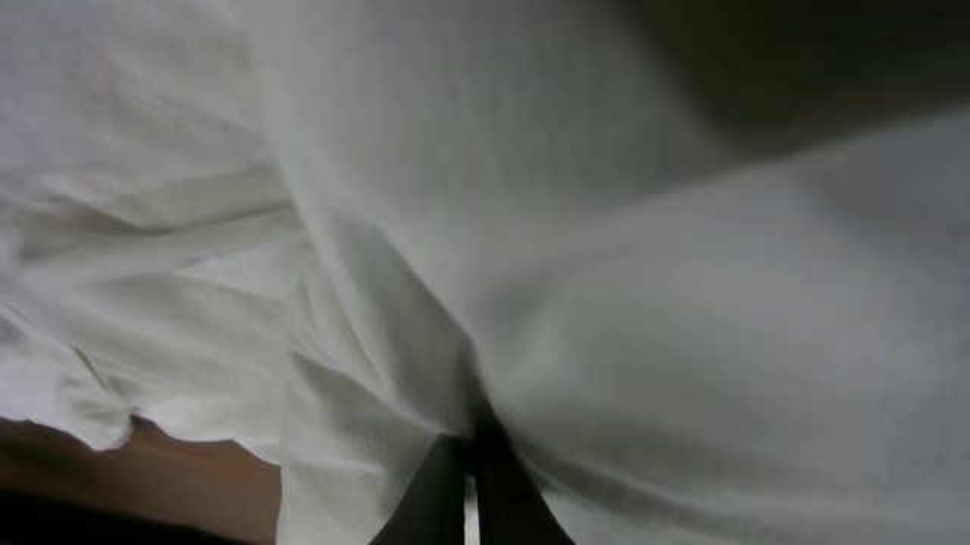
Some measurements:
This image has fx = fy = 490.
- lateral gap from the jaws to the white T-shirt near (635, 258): 2.6cm right
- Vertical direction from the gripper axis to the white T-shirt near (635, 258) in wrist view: up
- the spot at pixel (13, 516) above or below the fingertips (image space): below
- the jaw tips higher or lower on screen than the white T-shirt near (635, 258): lower
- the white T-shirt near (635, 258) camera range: 8.2cm
